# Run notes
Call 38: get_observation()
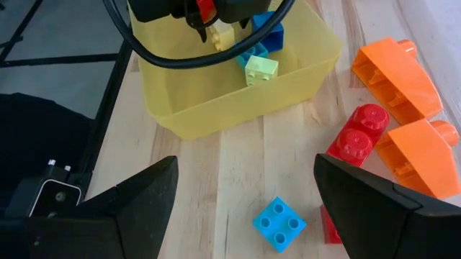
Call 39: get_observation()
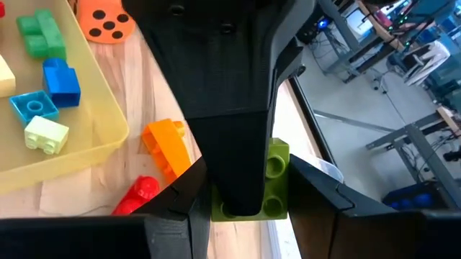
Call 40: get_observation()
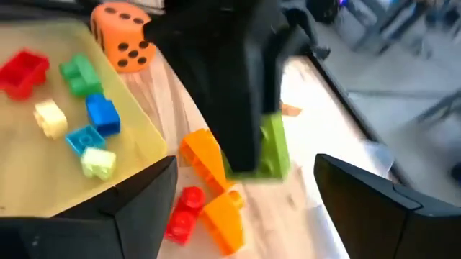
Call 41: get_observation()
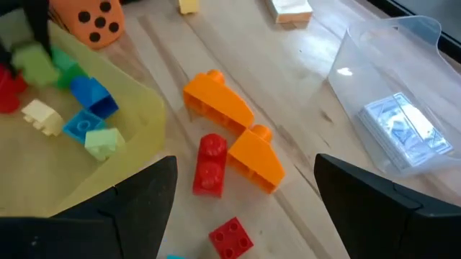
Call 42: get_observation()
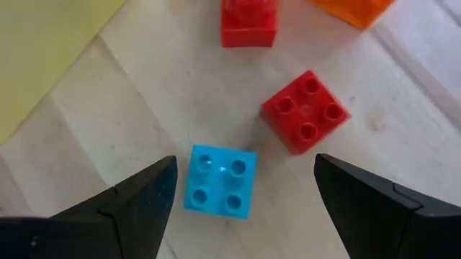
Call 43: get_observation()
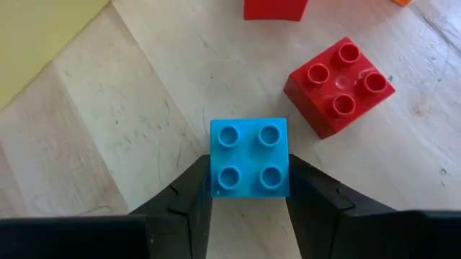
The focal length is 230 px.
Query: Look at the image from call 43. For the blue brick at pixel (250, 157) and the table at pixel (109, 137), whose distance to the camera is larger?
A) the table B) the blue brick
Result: A
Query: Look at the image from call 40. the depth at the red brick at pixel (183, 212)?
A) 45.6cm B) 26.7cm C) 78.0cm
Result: B
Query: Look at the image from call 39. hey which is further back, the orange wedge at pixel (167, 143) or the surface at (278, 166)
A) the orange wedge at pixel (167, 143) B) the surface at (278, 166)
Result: A
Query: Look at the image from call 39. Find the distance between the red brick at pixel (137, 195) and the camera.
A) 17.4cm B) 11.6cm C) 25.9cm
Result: C
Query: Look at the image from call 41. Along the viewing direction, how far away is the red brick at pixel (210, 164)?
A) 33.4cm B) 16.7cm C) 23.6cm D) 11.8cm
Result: C
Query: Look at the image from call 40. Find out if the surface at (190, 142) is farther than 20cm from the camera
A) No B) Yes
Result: B
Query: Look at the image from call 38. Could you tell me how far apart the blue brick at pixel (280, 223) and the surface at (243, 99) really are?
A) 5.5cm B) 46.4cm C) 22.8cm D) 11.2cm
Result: D
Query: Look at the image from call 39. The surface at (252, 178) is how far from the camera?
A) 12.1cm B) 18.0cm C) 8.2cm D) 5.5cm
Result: C
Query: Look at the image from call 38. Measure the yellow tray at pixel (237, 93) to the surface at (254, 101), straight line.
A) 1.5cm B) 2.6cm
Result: B
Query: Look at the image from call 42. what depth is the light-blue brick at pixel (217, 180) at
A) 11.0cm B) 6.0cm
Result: A
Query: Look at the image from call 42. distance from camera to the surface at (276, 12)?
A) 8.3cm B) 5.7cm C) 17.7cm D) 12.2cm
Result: D
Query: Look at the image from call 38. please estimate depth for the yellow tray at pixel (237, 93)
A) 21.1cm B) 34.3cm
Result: A
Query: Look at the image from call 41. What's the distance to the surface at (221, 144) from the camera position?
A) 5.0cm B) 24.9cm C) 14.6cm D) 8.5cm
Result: B
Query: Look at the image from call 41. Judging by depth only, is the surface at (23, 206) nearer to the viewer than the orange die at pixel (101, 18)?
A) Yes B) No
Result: A
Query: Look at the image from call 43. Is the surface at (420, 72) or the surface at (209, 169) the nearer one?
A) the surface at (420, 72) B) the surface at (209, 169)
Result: B
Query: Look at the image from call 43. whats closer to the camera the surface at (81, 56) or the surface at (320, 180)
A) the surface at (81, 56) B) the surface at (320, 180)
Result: B
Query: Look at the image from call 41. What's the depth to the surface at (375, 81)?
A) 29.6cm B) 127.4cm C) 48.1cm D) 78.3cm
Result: A
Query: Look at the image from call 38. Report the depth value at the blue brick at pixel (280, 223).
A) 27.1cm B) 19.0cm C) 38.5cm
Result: B
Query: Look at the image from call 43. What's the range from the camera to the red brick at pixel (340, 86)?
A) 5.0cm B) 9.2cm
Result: B
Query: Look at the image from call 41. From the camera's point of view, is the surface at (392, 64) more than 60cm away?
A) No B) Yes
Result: A
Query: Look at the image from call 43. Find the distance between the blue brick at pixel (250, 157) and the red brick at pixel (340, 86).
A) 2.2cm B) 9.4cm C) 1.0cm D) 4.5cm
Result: D
